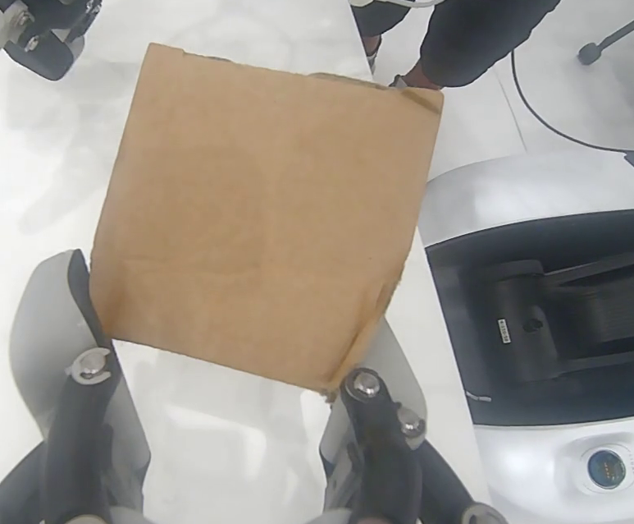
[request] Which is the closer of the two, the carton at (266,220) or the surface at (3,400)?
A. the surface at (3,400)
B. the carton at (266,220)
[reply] B.
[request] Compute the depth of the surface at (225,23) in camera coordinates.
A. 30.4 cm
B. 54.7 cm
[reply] A.
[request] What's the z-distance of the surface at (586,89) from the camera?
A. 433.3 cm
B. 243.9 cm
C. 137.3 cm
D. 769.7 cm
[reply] C.
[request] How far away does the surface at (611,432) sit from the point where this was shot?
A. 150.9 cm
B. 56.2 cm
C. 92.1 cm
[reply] B.
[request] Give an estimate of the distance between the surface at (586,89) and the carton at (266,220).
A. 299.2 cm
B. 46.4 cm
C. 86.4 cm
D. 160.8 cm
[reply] D.
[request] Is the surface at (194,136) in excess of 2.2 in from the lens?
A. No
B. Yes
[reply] B.
